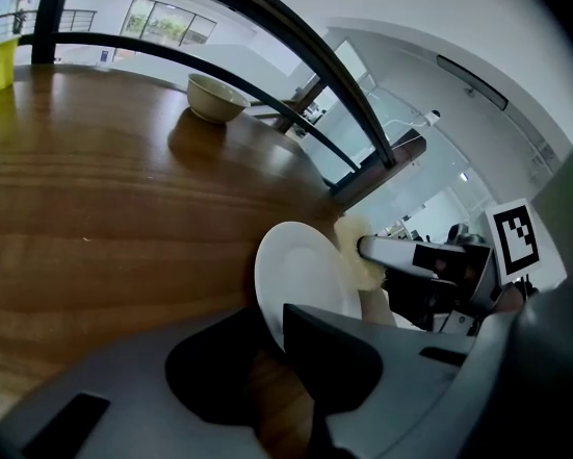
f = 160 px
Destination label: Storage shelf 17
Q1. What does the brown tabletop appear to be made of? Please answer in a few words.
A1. Wood

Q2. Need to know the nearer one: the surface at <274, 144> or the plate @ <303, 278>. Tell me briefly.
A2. It's the plate @ <303, 278>.

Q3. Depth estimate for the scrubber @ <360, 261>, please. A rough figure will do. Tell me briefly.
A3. 16 cm or so.

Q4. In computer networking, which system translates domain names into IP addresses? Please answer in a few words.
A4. The Domain Name System

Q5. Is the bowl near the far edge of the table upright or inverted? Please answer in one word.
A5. Upright

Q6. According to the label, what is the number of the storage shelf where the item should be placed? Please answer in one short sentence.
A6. The item should be placed on storage shelf 17.

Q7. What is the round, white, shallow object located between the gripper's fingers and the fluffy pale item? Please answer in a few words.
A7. A white plate

